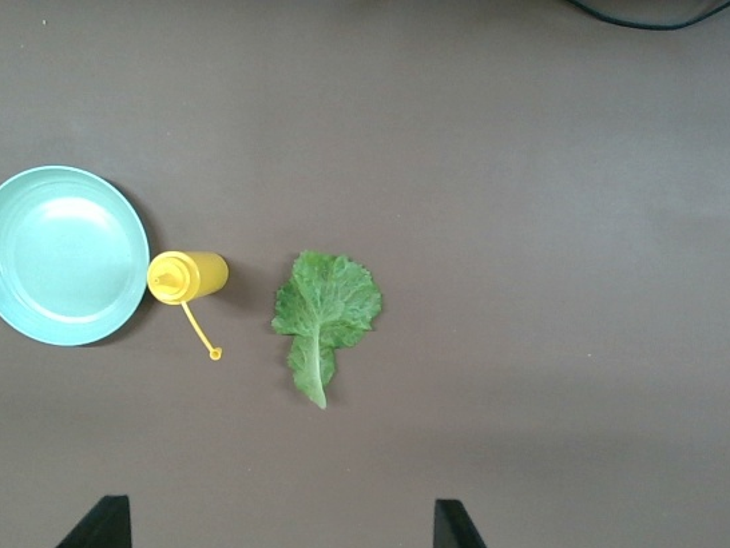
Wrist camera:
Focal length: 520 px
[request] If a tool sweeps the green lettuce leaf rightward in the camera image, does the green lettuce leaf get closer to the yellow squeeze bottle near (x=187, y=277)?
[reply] no
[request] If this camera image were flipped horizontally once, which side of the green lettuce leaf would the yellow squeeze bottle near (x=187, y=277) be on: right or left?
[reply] right
